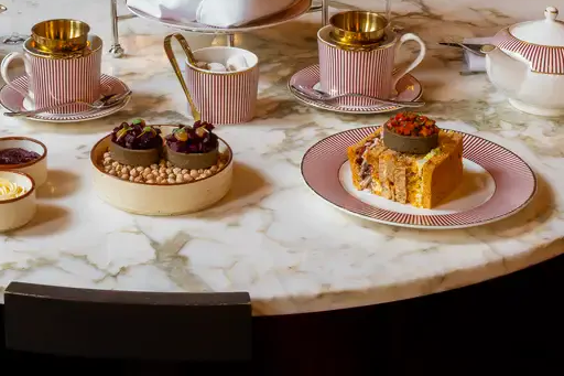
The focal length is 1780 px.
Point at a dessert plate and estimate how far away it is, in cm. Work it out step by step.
Location: (459, 212)
Edges: (303, 176), (534, 192)
Size in the image = √((534 − 303)² + (192 − 176)²) = 232 px
Physical size ≈ 21.0 cm
Depth = focal length × physical size / size in the image = 1780 × 21.0 / 232 = 161.1 cm
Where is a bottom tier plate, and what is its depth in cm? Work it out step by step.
Location: (210, 28)
Edges: (127, 8), (305, 12)
Size in the image = √((305 − 127)² + (12 − 8)²) = 178 px
Physical size ≈ 18.9 cm
Depth = focal length × physical size / size in the image = 1780 × 18.9 / 178 = 189.0 cm
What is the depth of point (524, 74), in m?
1.75
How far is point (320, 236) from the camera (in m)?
1.56
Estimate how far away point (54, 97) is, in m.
1.78
